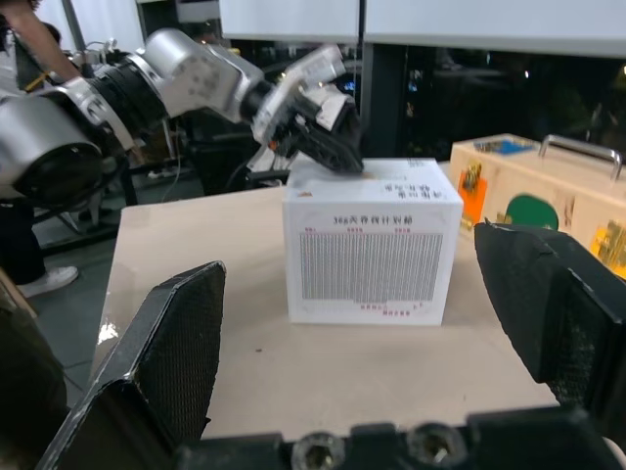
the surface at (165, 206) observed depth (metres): 0.63
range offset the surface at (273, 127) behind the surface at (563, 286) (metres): 0.31
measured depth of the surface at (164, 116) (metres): 0.37
